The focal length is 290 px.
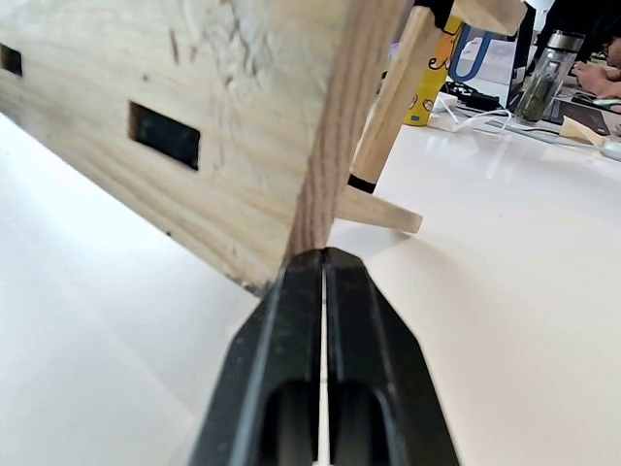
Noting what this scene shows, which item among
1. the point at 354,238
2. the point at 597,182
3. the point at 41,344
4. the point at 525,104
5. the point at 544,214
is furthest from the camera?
the point at 525,104

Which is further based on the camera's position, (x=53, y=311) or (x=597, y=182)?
(x=597, y=182)

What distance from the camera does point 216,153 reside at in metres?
0.098

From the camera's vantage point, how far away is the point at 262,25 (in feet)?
0.284

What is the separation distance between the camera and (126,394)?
157 mm

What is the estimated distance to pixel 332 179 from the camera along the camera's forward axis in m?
0.092

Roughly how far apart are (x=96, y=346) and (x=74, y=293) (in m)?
0.049

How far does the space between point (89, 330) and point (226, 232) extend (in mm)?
144

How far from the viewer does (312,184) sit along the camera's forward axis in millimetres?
89

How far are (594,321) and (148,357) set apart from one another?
31.8 cm

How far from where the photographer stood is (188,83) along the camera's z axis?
0.096m

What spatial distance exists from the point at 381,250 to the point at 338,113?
0.193 meters

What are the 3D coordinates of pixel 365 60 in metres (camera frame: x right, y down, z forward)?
(0.014, -0.053, 0.085)

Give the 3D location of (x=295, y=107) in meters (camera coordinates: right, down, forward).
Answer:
(-0.006, -0.040, 0.085)

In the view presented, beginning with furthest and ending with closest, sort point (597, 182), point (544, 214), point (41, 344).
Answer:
point (597, 182) → point (544, 214) → point (41, 344)

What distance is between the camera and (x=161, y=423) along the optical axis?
0.484ft

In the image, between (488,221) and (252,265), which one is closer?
(252,265)

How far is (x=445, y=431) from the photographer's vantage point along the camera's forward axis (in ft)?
0.165

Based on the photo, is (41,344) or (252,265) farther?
(41,344)

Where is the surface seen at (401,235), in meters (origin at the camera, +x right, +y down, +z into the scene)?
(0.083, -0.011, 0.288)

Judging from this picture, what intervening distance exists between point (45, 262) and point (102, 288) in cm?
5.6

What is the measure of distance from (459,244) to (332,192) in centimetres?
23.6

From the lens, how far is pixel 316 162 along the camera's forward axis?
8.7 cm
